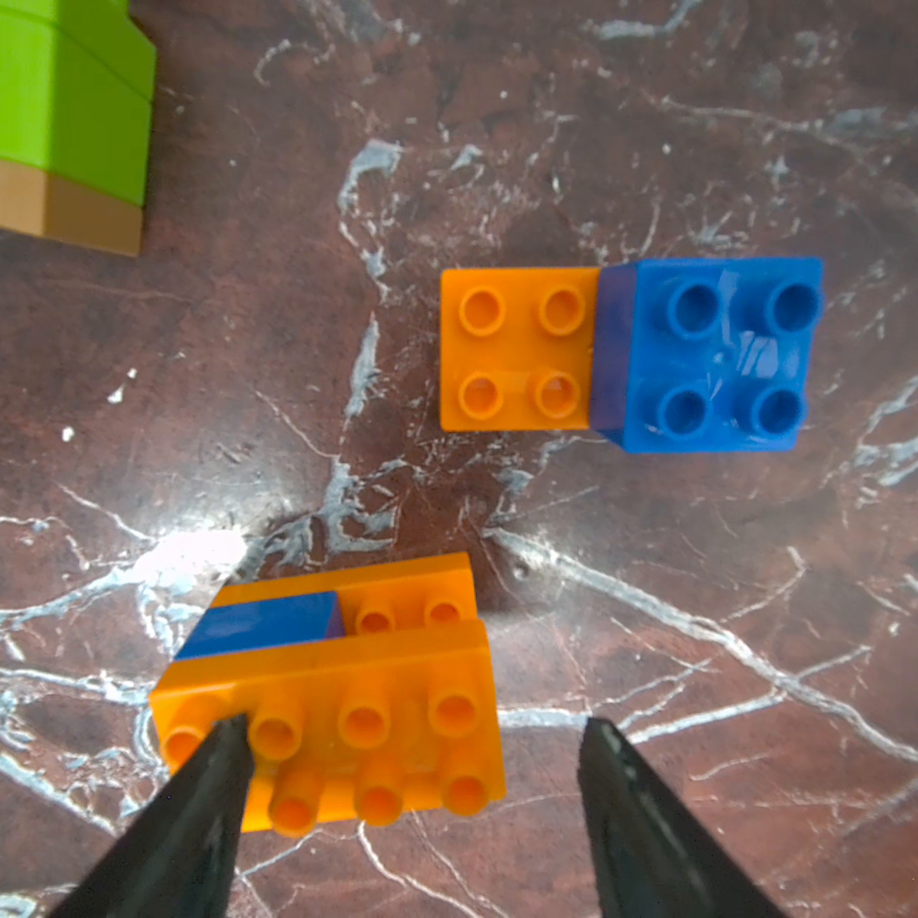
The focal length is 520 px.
**To slide the blue brick at <702, 339> toward the centre of the photo, which side of it should you push on, left or right?**
Right

**Would shifting the gripper to the left, as the camera sees it, shrink its sideways misalignment with the blue brick at <702, 339>?**
No

